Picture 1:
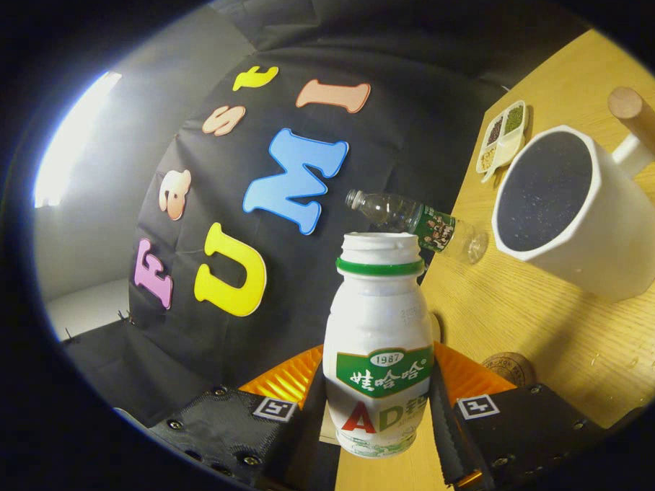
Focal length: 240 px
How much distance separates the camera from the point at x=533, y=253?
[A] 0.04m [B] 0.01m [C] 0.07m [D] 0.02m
[C]
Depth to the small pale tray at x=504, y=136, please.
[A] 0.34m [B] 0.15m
[A]
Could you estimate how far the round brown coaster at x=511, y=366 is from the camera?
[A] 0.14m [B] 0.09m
[A]
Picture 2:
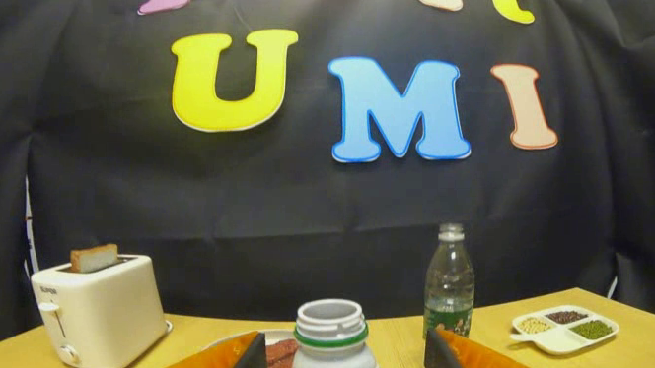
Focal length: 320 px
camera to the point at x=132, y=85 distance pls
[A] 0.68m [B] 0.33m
[A]
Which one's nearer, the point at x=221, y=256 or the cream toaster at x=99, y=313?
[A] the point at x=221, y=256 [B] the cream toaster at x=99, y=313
[B]
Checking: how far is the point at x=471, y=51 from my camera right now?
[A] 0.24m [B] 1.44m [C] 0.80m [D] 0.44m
[C]
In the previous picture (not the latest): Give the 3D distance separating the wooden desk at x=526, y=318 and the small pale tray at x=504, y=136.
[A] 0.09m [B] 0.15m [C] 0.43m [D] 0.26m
[C]
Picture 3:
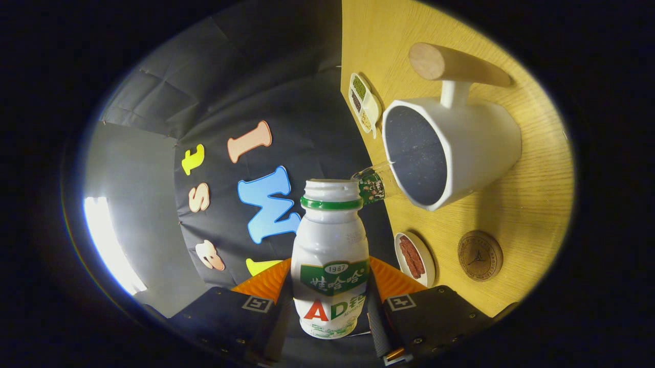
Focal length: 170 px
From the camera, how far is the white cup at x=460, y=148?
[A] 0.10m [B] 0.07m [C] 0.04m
[B]
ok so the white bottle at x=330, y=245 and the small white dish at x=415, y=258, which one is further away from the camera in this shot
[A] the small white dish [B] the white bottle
[A]
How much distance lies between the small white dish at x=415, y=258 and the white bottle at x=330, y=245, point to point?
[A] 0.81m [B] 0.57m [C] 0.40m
[C]
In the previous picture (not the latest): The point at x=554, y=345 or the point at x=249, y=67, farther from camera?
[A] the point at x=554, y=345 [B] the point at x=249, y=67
[B]
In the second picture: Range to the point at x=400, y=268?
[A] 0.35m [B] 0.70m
[B]
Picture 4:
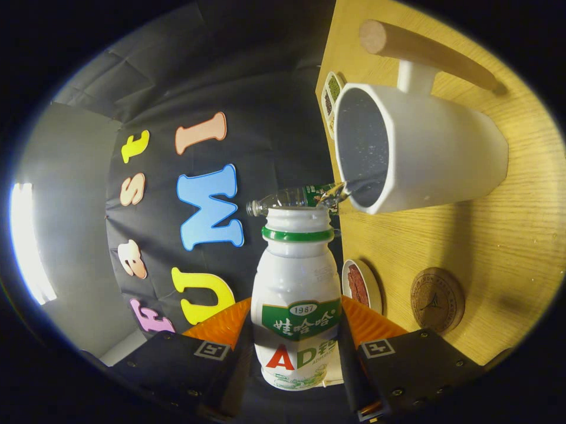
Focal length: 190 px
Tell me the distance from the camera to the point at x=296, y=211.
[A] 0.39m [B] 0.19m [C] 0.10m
[C]
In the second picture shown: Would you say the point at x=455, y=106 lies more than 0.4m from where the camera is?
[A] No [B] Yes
[B]
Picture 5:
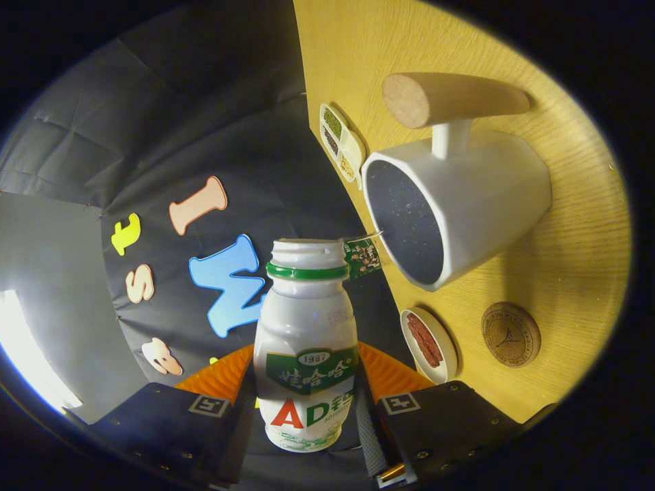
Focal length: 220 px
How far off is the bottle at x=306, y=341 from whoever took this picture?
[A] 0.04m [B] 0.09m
[B]
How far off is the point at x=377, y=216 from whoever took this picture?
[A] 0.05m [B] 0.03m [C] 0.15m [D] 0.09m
[C]
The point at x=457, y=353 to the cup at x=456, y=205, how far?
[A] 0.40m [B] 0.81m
[A]
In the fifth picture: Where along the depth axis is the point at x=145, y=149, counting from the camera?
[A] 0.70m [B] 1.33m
[A]
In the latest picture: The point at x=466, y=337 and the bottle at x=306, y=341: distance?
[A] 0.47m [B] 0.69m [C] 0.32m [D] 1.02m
[C]
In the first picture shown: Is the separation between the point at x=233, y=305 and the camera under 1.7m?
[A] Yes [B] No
[A]
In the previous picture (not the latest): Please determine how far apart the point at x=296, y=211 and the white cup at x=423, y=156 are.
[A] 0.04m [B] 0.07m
[B]
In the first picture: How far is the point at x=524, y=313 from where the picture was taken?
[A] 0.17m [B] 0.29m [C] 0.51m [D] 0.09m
[A]
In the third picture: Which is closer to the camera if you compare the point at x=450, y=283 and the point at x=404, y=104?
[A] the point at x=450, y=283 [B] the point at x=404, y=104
[B]
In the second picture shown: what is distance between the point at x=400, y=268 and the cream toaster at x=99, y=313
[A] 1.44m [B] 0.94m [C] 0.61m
[C]
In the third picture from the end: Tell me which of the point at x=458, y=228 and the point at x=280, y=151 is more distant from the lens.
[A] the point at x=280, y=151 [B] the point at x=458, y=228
[A]
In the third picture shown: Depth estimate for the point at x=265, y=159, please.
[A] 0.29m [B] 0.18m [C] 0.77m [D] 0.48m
[C]
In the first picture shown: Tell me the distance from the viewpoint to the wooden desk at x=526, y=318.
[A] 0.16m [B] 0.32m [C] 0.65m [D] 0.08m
[A]
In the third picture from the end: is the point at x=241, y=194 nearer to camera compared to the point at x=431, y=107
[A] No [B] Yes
[A]
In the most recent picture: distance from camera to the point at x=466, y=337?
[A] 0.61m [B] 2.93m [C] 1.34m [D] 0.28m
[D]
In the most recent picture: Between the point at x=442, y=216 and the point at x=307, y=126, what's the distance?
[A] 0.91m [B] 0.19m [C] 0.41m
[A]
